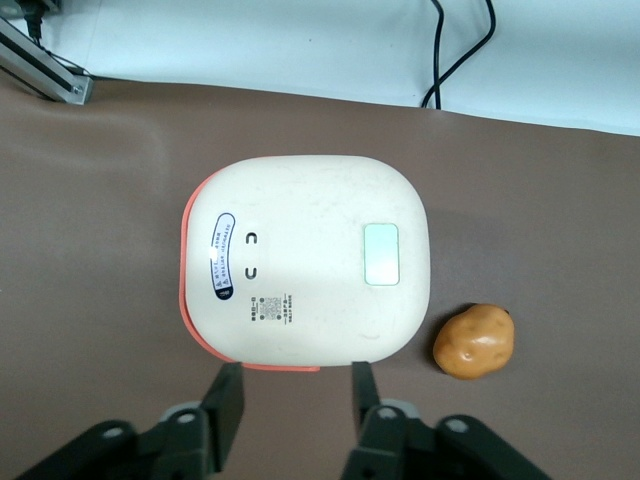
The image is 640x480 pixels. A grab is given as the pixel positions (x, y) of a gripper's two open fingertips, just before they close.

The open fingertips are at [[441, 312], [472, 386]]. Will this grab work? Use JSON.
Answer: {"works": true}

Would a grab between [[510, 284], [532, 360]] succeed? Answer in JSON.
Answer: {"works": false, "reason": "misses"}

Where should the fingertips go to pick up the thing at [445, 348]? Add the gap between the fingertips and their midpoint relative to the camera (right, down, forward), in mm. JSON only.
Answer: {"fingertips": [[454, 305], [492, 377]], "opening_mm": 87, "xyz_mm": [165, 112, 425]}

